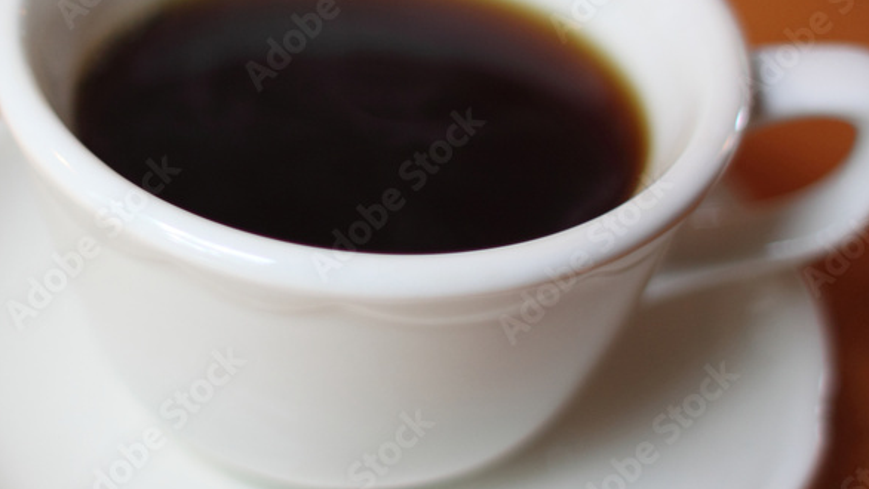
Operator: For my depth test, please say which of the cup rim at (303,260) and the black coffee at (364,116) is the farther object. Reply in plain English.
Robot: The black coffee, by depth.
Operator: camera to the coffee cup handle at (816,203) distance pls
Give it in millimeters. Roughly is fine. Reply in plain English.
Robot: Close to 276 millimeters.
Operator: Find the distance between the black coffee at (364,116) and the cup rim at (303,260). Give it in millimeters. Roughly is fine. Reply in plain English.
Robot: It's about 61 millimeters.
